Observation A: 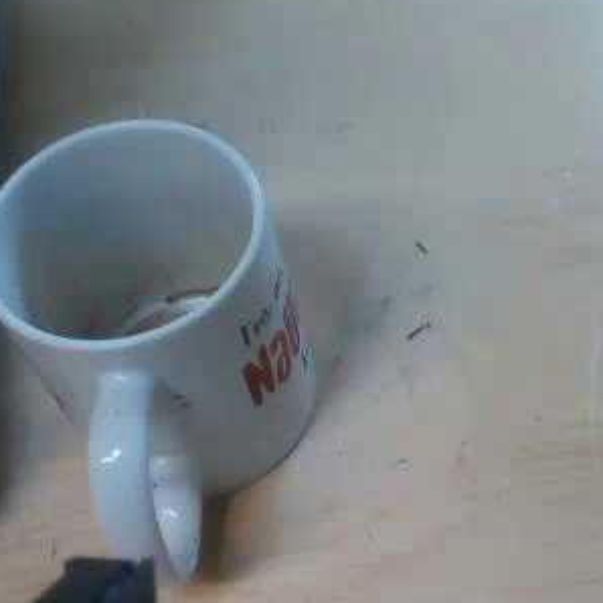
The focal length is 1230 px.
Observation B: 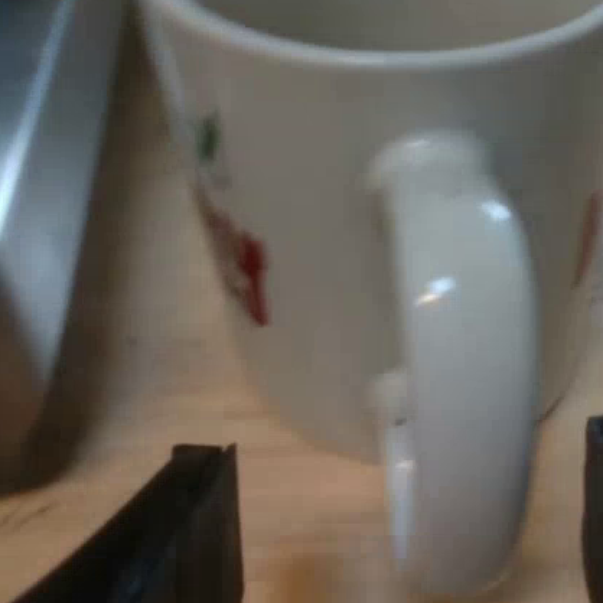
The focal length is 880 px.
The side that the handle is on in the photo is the right.
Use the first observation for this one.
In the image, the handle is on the left.
